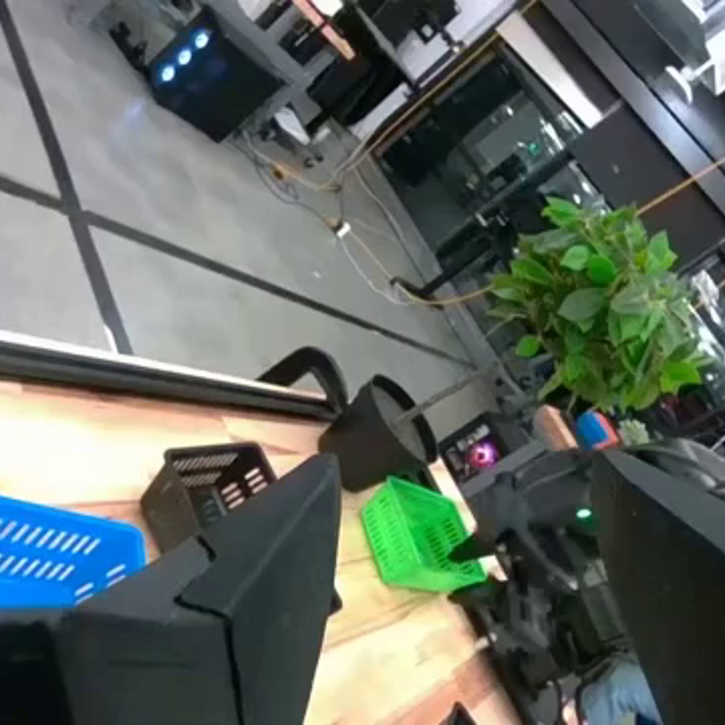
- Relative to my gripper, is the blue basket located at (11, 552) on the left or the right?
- Left.
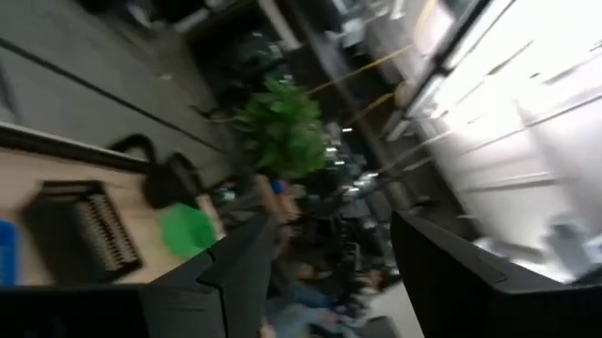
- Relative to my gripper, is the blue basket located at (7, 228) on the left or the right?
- Left.
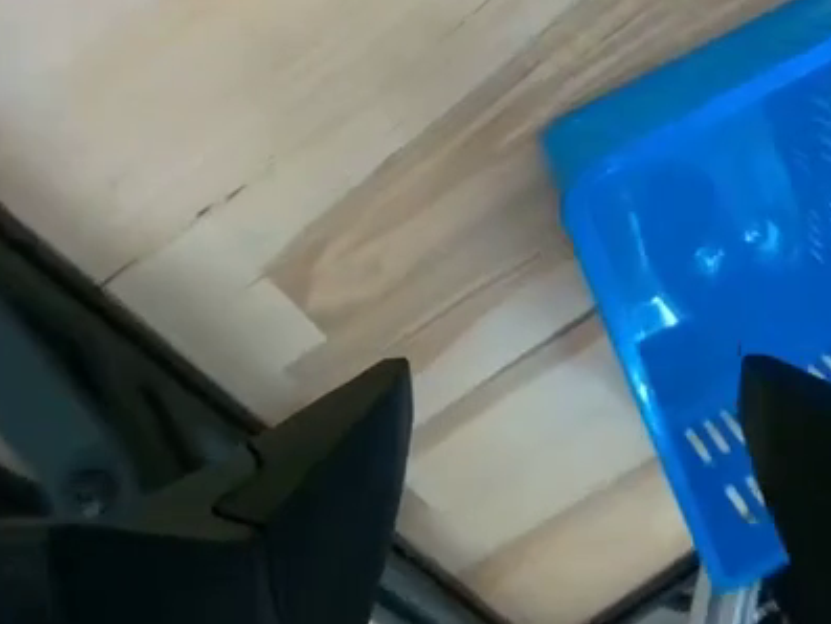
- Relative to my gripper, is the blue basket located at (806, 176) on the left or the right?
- Right.
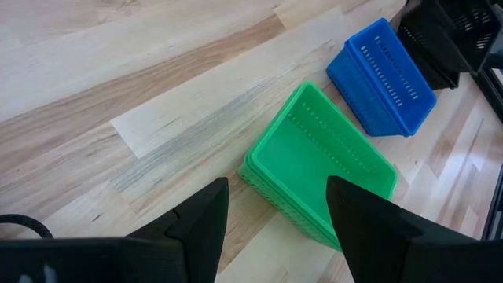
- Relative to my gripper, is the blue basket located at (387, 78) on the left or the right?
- Right.
